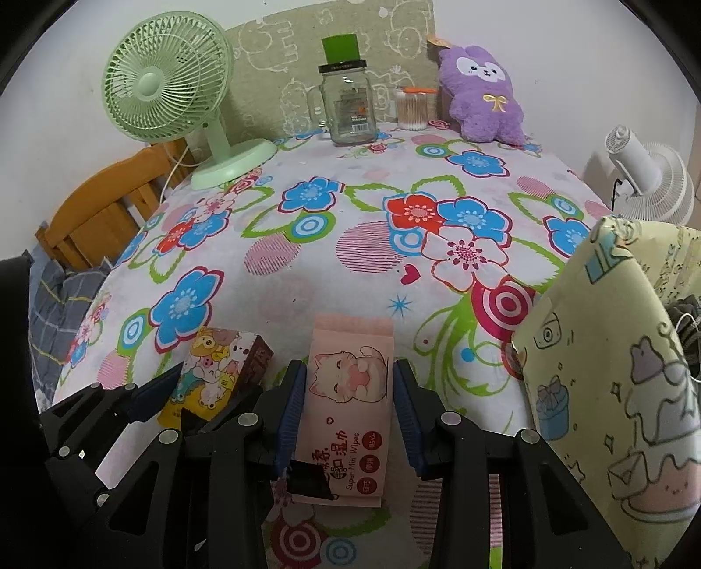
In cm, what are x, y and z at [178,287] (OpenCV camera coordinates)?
(-16.4, -1.2, 22.4)

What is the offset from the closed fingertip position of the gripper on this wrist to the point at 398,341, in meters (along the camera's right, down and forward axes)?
(0.028, -0.012, 0.027)

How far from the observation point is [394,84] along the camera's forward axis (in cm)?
39.0

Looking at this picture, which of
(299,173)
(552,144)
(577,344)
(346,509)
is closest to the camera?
(577,344)

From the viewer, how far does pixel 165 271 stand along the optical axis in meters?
0.248

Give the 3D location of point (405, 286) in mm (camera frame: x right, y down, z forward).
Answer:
(39, -9, 181)

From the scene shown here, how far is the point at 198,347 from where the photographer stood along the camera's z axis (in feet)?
0.467

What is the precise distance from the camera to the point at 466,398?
0.127m

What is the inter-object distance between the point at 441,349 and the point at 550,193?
0.831ft

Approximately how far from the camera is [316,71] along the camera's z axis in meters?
0.370

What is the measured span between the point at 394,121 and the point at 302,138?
7.26 inches

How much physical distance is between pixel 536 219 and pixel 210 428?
0.967 feet

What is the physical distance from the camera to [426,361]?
14.5 cm

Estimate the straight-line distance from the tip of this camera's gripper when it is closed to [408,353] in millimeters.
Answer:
40

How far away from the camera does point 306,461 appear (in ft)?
0.324

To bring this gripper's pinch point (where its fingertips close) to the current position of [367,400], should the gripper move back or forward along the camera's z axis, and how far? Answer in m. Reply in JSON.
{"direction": "back", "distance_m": 0.019}

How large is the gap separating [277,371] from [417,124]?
0.452 metres

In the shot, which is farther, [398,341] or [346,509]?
[398,341]

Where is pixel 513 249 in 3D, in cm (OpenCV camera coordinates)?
(13.4, -4.1, 18.7)

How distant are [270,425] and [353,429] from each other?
42 mm

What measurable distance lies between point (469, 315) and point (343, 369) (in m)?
0.091

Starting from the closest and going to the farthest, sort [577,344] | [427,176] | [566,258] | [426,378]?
[577,344], [426,378], [566,258], [427,176]

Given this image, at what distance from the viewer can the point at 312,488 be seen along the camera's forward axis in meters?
0.094

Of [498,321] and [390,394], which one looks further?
[498,321]

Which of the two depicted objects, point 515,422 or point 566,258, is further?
point 566,258

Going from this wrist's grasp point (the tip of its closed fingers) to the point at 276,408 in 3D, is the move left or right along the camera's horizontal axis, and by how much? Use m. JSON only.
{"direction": "left", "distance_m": 0.025}

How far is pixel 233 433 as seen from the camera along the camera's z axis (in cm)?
6.9
